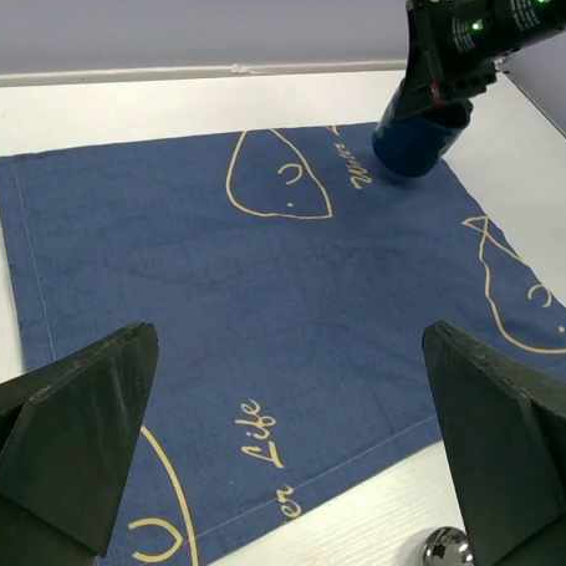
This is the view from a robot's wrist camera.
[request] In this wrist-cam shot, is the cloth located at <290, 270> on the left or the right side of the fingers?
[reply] left
